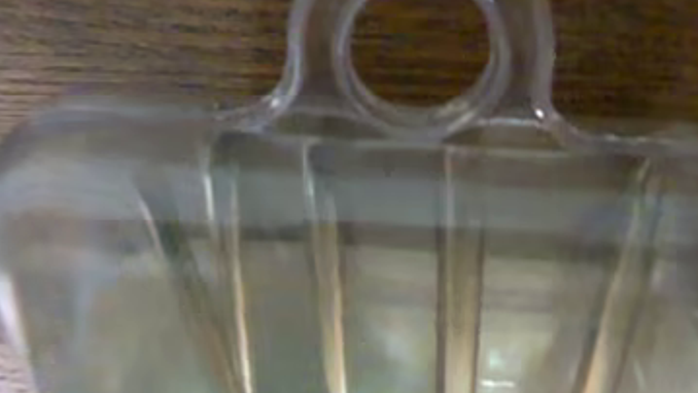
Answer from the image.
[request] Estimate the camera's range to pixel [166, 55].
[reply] 7.9 centimeters
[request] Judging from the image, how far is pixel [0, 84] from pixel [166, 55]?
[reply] 2.3 centimeters
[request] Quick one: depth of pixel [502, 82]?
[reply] 7.3 centimeters
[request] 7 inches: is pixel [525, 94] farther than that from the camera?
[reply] No
